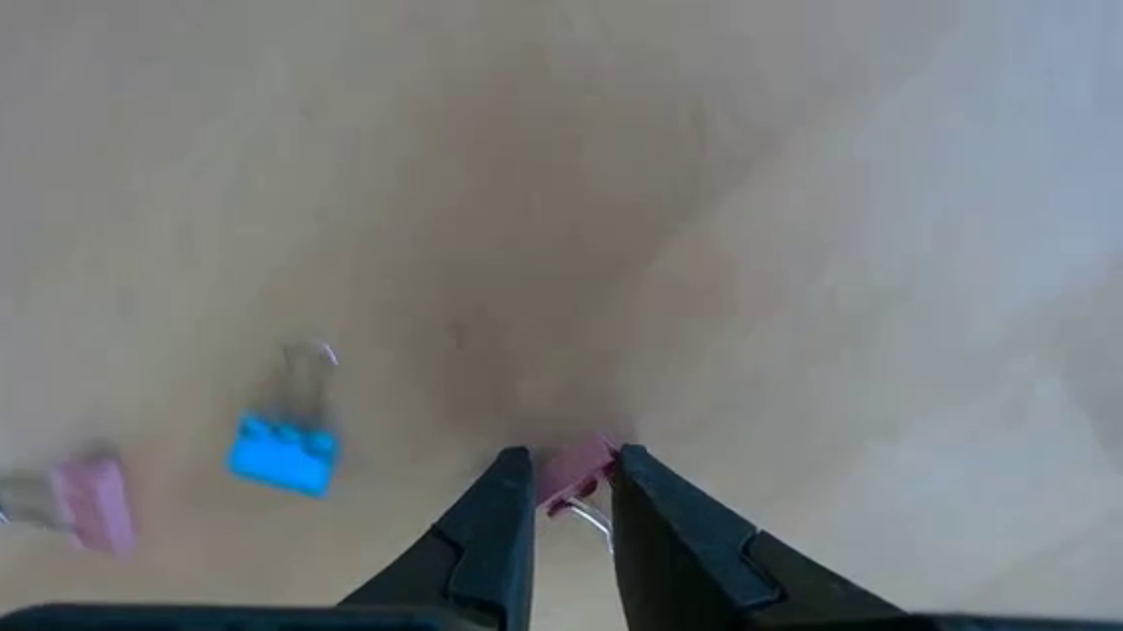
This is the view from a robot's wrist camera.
Drawing a vertical divider line midway between the blue clip at pixel x=282, y=455 and the pink binder clip at pixel x=72, y=499, which side of it is the blue clip at pixel x=282, y=455 on, right or left?
right
Counting pixel columns from the left edge, does the pink binder clip at pixel x=72, y=499 sit in a lower-numbered column than the blue clip at pixel x=282, y=455?
yes
